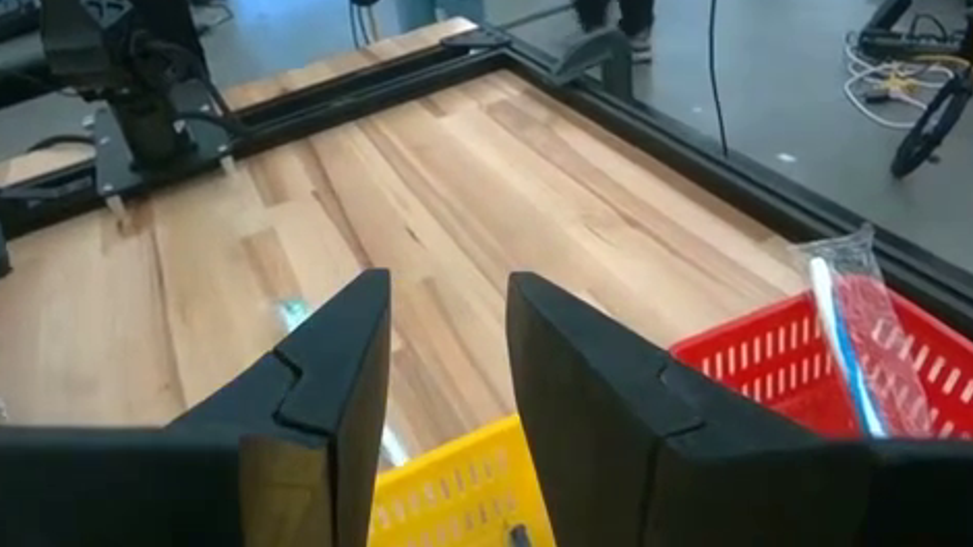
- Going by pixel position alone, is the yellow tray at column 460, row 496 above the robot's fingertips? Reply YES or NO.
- NO
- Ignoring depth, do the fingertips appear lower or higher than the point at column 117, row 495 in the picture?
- higher
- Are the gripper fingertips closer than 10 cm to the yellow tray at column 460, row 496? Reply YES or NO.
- NO
